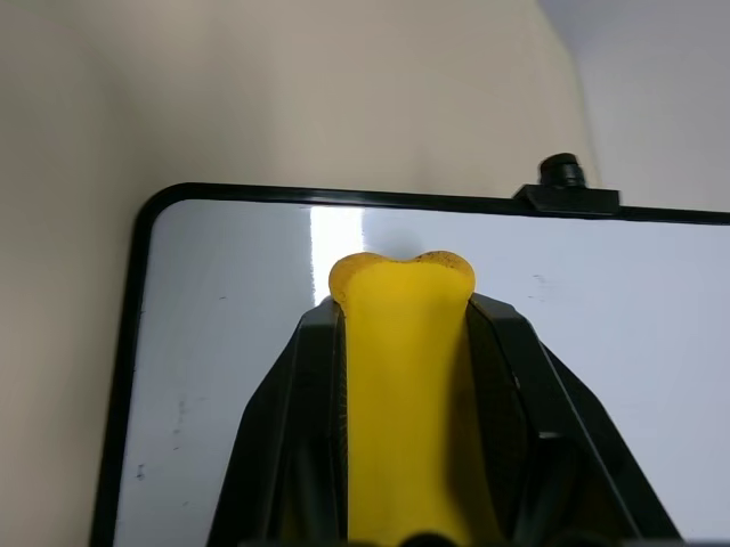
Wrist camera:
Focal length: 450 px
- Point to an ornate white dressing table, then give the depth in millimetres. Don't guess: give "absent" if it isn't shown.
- absent
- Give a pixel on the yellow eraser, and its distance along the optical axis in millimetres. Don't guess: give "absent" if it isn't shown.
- 402,377, 88 millimeters
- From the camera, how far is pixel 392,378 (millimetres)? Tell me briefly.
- Close to 88 millimeters.
